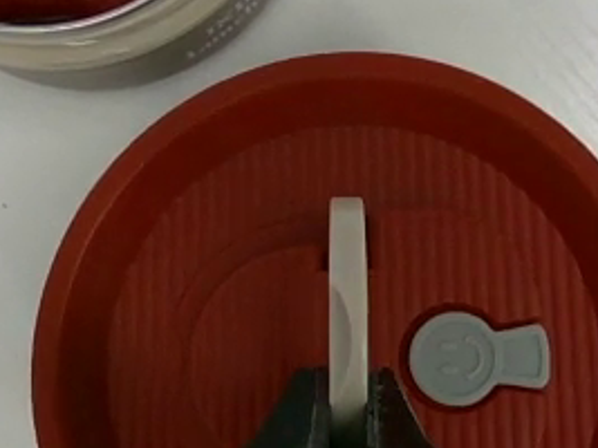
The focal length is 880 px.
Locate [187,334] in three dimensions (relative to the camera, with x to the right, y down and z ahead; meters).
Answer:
(-0.020, 0.020, 0.159)

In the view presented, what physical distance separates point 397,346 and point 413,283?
1.2 cm

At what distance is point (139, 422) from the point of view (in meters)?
0.157

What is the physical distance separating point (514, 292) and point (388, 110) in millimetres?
41

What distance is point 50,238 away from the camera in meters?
0.241

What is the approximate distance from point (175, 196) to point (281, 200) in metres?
0.020

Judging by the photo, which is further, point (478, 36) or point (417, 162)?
point (478, 36)

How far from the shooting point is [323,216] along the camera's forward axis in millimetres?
160

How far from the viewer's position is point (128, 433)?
15.7 centimetres

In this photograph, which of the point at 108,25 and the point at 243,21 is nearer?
the point at 108,25

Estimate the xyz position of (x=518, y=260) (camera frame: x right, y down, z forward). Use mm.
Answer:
(40, 7, 156)

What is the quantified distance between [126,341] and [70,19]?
0.330 feet

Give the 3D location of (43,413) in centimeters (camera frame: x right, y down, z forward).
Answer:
(-4.5, 3.3, 15.3)

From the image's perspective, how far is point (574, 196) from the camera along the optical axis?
15.5cm

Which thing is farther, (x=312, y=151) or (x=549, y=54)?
(x=549, y=54)

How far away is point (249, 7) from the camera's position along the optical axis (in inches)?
8.77

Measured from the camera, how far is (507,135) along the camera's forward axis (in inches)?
6.26

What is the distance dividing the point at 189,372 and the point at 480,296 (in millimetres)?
54

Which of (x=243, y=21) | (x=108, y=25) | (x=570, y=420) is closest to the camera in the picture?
(x=570, y=420)

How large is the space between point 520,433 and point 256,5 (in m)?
0.129

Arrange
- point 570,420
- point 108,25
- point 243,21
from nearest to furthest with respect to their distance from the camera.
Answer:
point 570,420 → point 108,25 → point 243,21

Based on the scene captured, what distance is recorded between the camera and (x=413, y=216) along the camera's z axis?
0.521ft

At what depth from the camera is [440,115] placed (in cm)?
16.2
